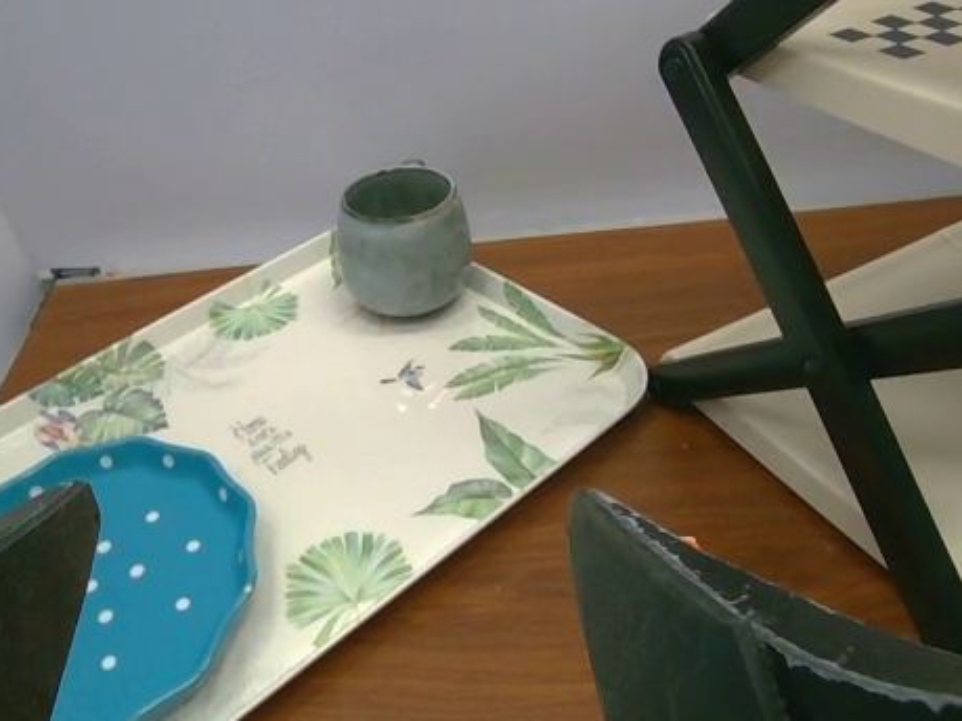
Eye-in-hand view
### Look at the leaf-printed white tray at (376,437): is the blue dotted plate at (172,577) to its left or its right in the photo?
A) left
B) right
A

### Which way, left or right, should the blue dotted plate at (172,577) be dragged across the image to reach the round grey-green glazed mug?
A) right
B) left
A

### Direction in the image for moving the round grey-green glazed mug to the blue dotted plate at (172,577)? Select up or down.
A) down
B) up
A

### Direction in the image for moving the leaf-printed white tray at (376,437) to the round grey-green glazed mug? Select up or down.
A) up
B) down
A

